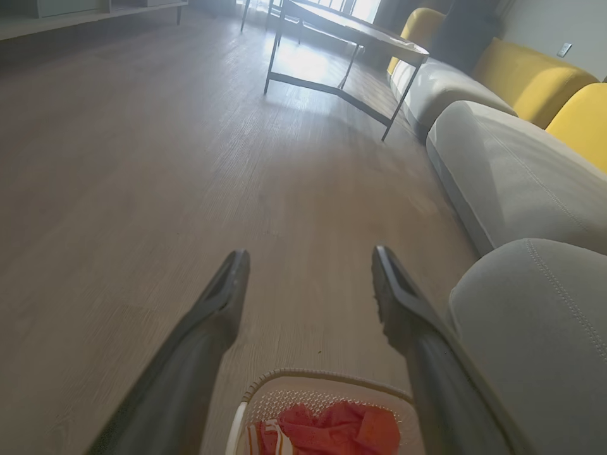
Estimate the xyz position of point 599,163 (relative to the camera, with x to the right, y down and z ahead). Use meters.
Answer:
(1.159, -0.248, 1.110)

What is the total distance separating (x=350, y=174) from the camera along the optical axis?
1133mm

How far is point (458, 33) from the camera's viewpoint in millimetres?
2001

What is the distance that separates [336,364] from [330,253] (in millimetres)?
287

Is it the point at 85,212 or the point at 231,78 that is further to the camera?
the point at 231,78

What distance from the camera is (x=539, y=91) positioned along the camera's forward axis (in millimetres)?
1425

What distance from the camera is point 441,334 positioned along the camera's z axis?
71 mm

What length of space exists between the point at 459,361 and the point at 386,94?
215.4 cm

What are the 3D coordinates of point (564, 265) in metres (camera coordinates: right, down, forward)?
(0.424, 0.062, 0.473)

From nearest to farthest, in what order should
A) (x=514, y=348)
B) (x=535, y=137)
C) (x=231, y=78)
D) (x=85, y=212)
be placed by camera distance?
(x=514, y=348) → (x=85, y=212) → (x=535, y=137) → (x=231, y=78)

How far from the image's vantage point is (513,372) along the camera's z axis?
46.4 cm

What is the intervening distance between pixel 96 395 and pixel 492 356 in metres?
0.617

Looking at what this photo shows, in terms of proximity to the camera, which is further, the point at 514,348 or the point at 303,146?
the point at 303,146

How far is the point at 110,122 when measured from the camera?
0.948m

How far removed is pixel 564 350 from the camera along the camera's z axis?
15.70 inches

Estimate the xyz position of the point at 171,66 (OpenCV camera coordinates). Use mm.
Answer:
(-611, -752, 1421)

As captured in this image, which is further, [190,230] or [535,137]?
[535,137]

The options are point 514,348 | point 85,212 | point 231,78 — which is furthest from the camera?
point 231,78

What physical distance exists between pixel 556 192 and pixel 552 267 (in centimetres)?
42.3

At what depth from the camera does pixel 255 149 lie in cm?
108.0

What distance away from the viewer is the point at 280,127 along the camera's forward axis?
1.250 metres

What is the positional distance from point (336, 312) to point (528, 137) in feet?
3.112

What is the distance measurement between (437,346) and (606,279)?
1.976ft
